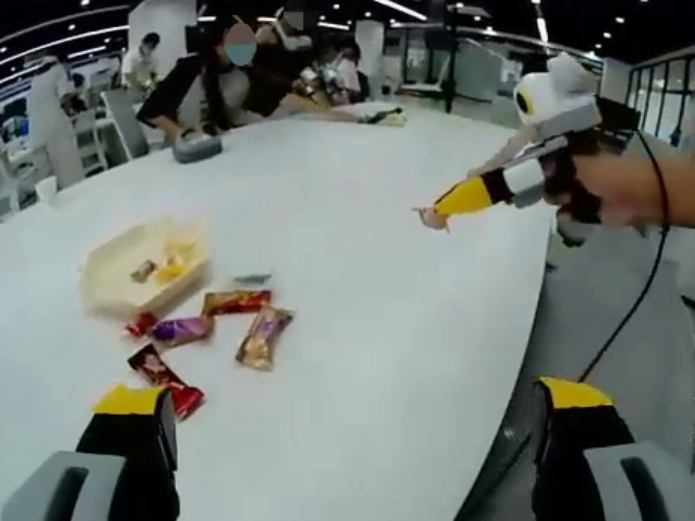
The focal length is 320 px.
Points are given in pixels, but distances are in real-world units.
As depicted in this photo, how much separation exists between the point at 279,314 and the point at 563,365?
0.300 metres

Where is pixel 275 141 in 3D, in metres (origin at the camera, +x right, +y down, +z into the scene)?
(-0.193, -0.313, 0.790)

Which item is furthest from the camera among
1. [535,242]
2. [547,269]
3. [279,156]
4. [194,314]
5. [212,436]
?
[279,156]

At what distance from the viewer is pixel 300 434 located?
0.687 feet

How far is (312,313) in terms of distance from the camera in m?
0.313

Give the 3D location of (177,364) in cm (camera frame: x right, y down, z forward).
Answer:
(-14.9, 9.3, 24.2)

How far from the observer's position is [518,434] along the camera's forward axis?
20.8 cm

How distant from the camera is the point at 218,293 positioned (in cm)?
31.7

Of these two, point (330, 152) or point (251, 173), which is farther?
point (330, 152)

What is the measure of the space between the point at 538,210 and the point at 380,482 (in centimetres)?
60.1

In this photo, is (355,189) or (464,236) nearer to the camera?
(464,236)

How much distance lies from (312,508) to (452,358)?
0.594 feet

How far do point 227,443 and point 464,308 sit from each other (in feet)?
0.882

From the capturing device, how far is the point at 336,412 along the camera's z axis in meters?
0.228

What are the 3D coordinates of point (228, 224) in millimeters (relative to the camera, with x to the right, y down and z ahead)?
(-169, -50, 431)

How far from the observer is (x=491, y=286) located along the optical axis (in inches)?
14.42

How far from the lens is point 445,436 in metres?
0.213

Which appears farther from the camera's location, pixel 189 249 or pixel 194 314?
pixel 189 249

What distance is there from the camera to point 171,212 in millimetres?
452

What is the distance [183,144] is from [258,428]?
655 mm

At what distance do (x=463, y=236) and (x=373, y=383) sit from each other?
0.963ft

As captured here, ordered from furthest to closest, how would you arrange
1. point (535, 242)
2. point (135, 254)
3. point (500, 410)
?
point (535, 242) > point (135, 254) > point (500, 410)

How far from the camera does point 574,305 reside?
344 mm
